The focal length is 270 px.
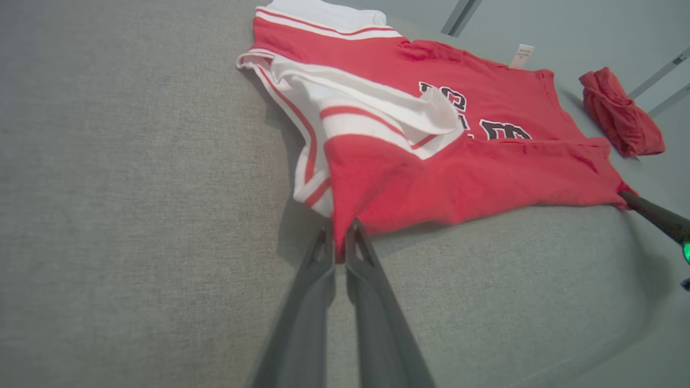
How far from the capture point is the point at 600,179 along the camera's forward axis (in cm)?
29.5

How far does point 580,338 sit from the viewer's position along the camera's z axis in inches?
7.41

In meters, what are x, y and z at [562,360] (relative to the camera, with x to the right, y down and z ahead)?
(0.151, 0.115, 0.174)

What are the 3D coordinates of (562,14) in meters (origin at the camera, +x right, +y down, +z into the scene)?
(0.627, -0.520, 0.758)

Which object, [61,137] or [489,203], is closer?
[61,137]

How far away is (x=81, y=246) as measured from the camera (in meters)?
0.113

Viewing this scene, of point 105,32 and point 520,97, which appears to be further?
point 520,97

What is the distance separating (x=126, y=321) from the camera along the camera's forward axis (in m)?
0.107

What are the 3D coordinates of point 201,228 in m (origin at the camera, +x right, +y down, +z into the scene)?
(-0.072, 0.017, 0.134)

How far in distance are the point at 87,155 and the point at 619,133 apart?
61.8cm

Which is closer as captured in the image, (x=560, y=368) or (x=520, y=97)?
(x=560, y=368)

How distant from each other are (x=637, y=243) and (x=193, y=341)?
0.432 m

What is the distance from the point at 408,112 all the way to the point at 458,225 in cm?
8.8

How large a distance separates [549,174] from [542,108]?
138 mm

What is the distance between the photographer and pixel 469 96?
278mm

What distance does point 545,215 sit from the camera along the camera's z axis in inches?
9.30

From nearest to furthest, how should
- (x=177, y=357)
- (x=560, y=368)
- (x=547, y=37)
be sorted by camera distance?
(x=177, y=357)
(x=560, y=368)
(x=547, y=37)

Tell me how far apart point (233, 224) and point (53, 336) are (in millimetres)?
81

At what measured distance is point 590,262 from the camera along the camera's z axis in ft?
0.765

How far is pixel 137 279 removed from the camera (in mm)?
115

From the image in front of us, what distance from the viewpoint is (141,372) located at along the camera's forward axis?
10.1 centimetres

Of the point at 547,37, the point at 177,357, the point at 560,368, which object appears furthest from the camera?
the point at 547,37
